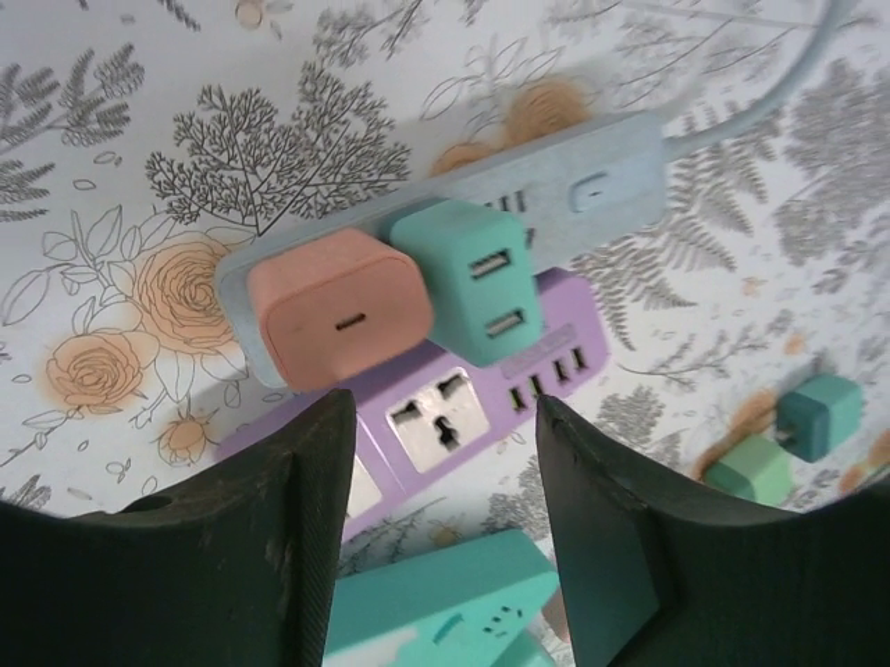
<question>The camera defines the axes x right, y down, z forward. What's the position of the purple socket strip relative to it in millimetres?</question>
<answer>(53, 8, 222)</answer>
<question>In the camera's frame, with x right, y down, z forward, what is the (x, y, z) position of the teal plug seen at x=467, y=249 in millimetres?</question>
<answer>(7, -22, 139)</answer>
